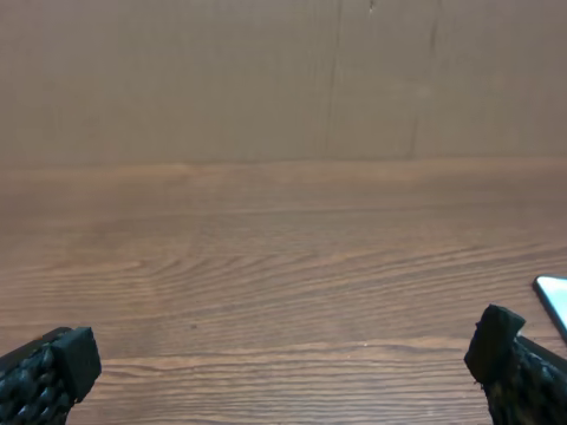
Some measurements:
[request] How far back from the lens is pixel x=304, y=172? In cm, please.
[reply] 58.1 cm
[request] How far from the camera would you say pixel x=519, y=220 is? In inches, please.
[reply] 18.8 in
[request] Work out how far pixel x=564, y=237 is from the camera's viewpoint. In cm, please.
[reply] 44.7 cm
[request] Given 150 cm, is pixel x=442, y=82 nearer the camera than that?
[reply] yep
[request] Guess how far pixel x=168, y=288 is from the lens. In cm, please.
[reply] 35.3 cm
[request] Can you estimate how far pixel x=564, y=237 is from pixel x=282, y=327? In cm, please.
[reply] 35.4 cm
